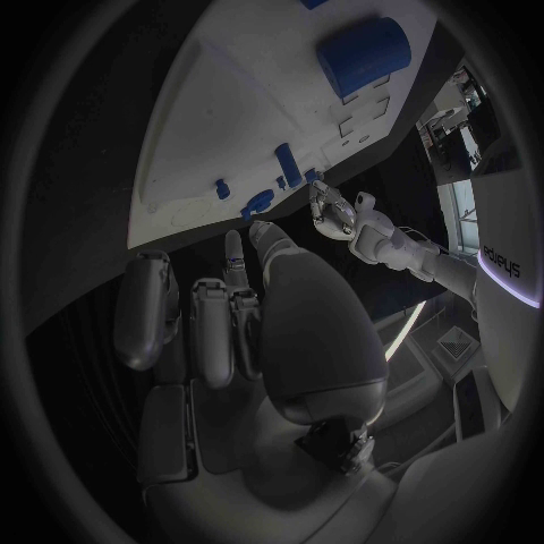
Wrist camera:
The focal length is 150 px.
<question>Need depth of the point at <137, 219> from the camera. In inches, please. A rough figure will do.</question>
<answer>Around 5 inches.</answer>
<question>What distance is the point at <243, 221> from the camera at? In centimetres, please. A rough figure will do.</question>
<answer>The point at <243, 221> sits about 43 centimetres away.</answer>
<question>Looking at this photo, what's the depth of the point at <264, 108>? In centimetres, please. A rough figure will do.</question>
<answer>It's roughly 8 centimetres from the lens.</answer>
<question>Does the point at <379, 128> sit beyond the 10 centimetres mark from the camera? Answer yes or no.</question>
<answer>Yes.</answer>
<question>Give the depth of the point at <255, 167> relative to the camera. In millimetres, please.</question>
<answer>Around 154 millimetres.</answer>
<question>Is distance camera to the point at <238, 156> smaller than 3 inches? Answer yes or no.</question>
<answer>No.</answer>
